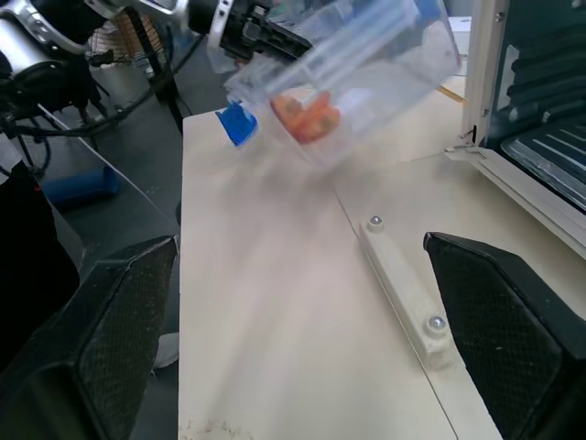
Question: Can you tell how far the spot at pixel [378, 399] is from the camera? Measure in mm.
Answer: About 215 millimetres

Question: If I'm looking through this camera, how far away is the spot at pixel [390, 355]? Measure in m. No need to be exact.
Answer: About 0.23 metres

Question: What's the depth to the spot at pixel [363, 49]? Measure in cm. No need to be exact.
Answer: About 30 centimetres

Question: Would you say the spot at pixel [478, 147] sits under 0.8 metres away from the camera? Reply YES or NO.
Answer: YES

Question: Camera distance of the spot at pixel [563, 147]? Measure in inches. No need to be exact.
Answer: About 12 inches

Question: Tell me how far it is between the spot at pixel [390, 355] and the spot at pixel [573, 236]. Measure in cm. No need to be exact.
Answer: About 14 centimetres

